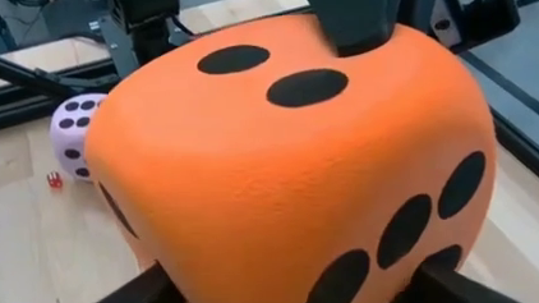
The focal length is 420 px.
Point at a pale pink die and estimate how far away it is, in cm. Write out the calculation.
Position in the image: (73, 115)
Endpoints: (65, 171), (81, 95)
Apparent size = √((81 − 65)² + (171 − 95)²) = 78 px
Real size ≈ 9.2 cm
Depth = focal length × real size ÷ apparent size = 420 × 9.2 ÷ 78 = 49.5 cm
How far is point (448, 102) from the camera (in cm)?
7.9
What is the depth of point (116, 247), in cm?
45.8
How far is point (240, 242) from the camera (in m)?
0.07
